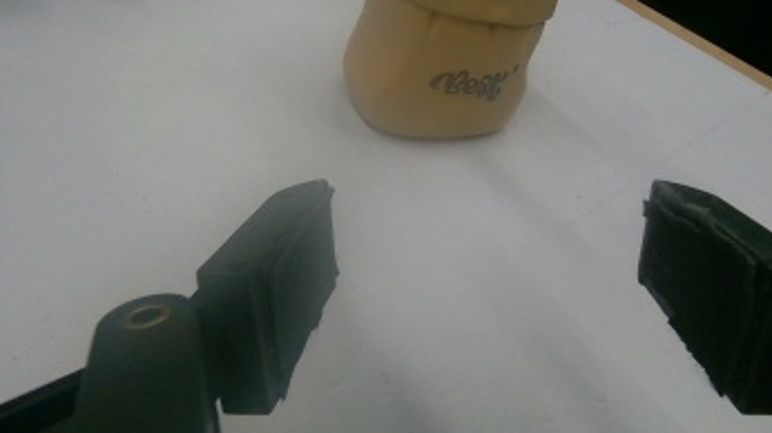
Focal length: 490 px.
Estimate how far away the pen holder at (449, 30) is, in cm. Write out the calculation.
Actual size ≈ 7.1 cm
Opposite edges: (365, 10), (532, 52)
Apparent size = √((532 - 365)² + (52 - 10)²) = 172 px
Distance from the camera = focal length · actual size / apparent size = 490 · 7.1 / 172 = 20.2 cm
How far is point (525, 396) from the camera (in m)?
0.145
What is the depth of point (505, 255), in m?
0.183
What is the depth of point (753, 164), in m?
0.283
